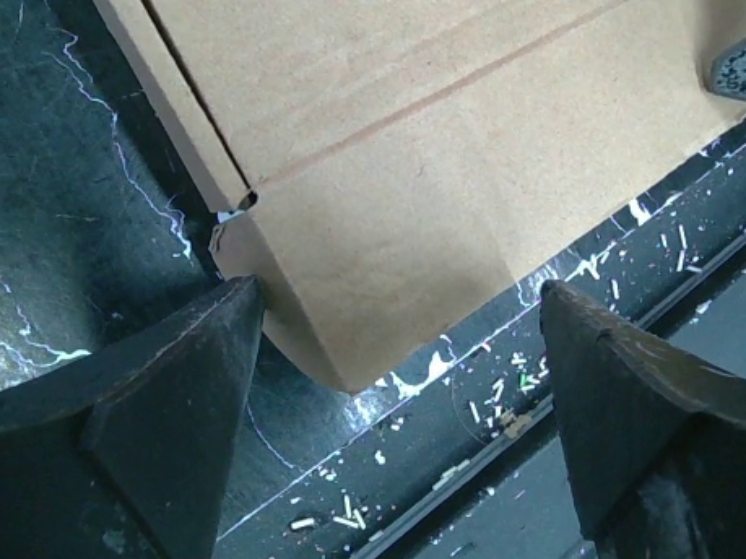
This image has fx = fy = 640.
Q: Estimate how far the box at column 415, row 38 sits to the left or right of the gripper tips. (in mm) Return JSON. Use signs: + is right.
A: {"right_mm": 4}
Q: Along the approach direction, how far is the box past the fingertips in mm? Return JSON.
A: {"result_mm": 47}
